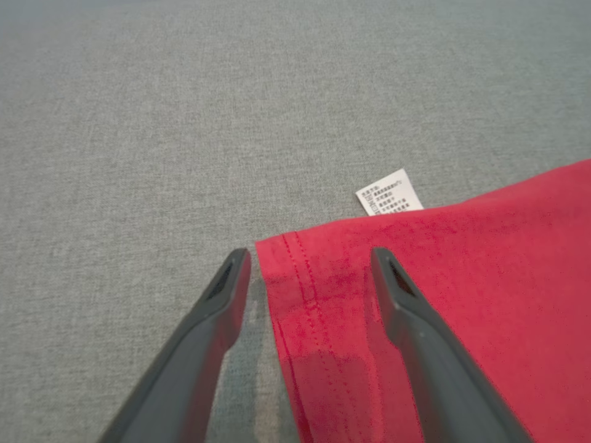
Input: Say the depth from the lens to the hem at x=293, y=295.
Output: 12.3 cm.
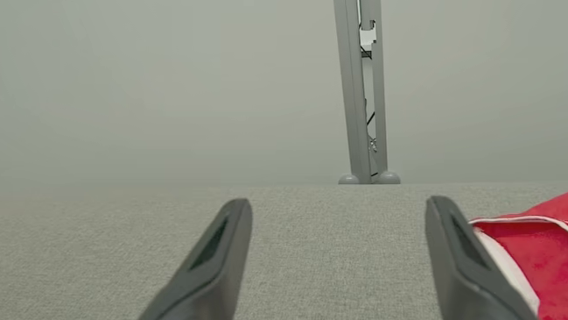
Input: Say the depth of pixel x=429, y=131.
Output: 71.4 cm.
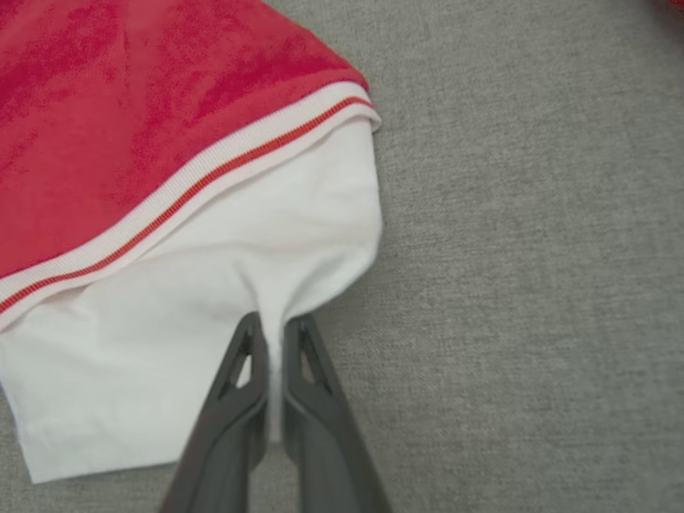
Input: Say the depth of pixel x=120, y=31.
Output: 18.4 cm.
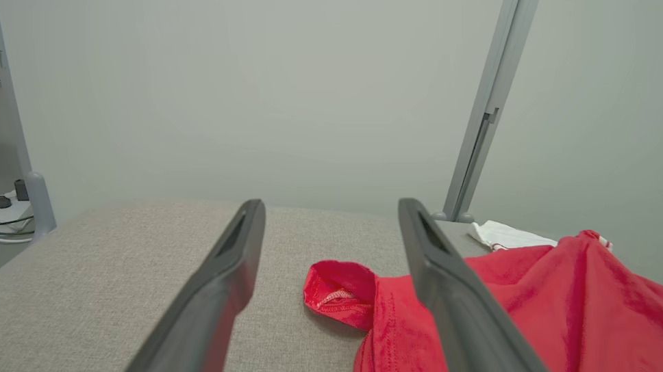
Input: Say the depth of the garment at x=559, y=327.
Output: 30.4 cm.
